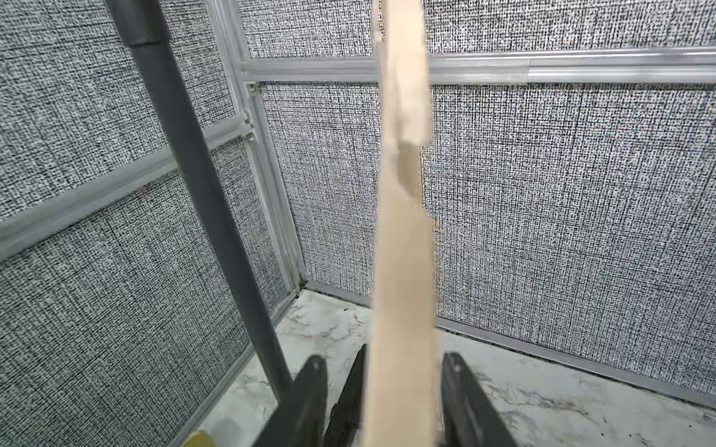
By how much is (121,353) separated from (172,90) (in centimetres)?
48.3

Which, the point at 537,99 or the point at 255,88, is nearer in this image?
the point at 537,99

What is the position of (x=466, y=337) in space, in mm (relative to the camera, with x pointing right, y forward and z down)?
(214, 648, 204)

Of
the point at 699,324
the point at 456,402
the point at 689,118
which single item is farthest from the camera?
the point at 699,324

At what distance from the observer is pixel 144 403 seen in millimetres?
590

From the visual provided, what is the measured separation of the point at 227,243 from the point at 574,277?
0.524 m

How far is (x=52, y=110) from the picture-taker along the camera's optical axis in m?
0.411

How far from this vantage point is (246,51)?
586 millimetres

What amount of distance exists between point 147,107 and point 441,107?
0.435 meters

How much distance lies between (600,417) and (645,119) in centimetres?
41.6

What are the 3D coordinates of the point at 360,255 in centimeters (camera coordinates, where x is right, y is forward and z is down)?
(0.9, 72.1, 6.1)

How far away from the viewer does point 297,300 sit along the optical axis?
2.629 feet

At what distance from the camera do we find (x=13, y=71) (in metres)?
0.376

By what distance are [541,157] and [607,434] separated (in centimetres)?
39.2

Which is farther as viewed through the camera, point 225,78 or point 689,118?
point 225,78

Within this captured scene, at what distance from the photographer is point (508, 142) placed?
0.453m

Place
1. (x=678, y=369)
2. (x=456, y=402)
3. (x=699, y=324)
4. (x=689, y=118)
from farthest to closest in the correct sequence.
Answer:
(x=678, y=369) > (x=699, y=324) > (x=689, y=118) > (x=456, y=402)

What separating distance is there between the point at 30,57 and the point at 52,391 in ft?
1.272

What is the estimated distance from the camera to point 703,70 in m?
0.294

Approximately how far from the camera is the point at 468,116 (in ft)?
1.514

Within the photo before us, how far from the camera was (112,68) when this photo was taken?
0.451 metres

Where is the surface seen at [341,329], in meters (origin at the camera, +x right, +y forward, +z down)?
(-0.030, 0.714, 0.201)

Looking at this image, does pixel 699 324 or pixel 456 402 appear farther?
pixel 699 324
